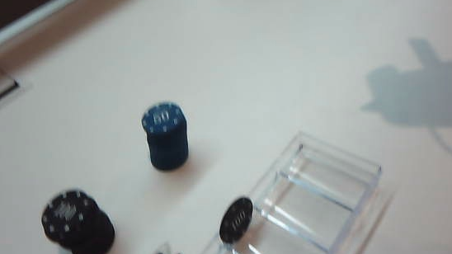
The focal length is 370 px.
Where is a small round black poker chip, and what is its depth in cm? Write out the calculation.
Pixel: (236, 219)
Edges: (225, 242), (247, 198)
Apparent size = sqrt((247 - 225)**2 + (242 - 198)**2) = 49 px
Actual size ~ 3.8 cm
Depth = focal length * actual size / apparent size = 370 * 3.8 / 49 = 28.7 cm
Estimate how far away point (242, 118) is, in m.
0.400
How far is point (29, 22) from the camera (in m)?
0.649
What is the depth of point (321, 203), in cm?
31.4
